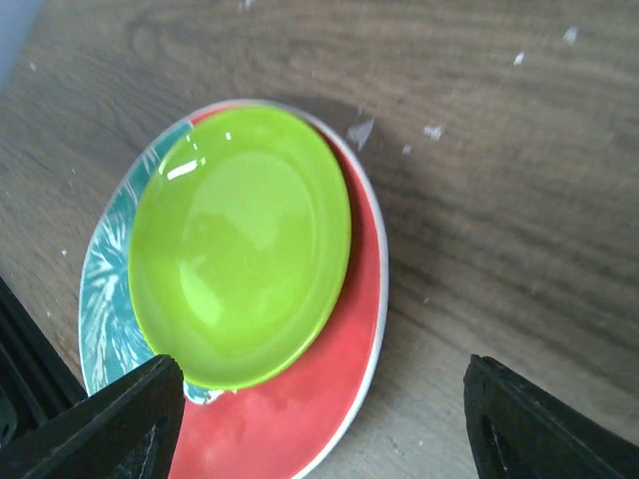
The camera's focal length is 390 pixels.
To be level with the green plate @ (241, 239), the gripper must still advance 12.8 centimetres.
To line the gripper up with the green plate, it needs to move 4.7 centimetres to the left.
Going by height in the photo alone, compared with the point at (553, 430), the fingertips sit higher.
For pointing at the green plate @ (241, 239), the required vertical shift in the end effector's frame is down.
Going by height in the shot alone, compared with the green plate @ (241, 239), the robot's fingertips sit lower.
